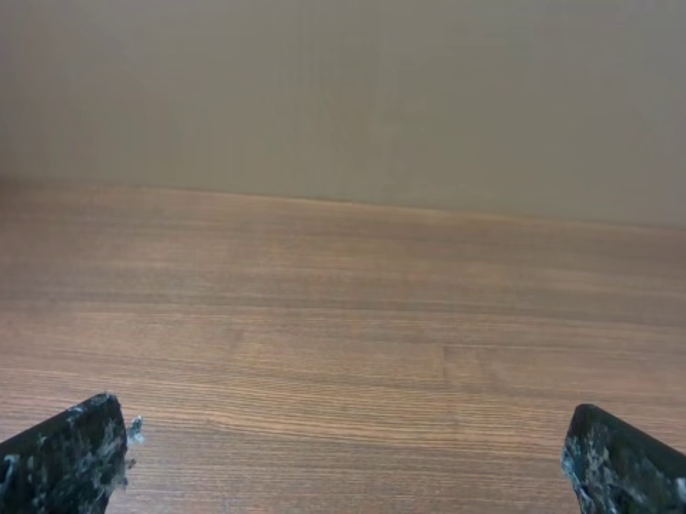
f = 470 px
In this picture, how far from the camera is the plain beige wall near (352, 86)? About 551mm.
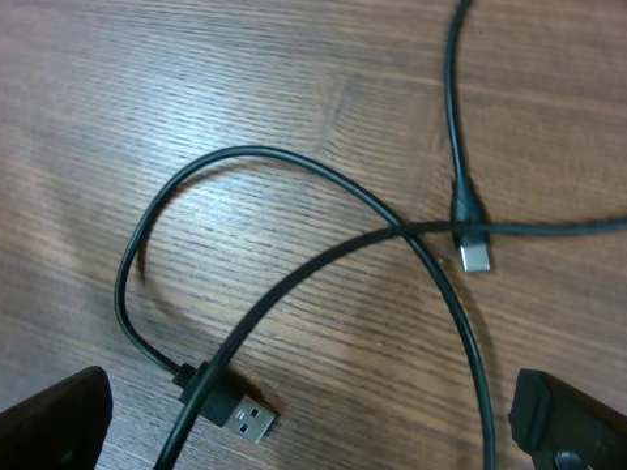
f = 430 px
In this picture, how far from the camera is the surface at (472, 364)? About 127mm.
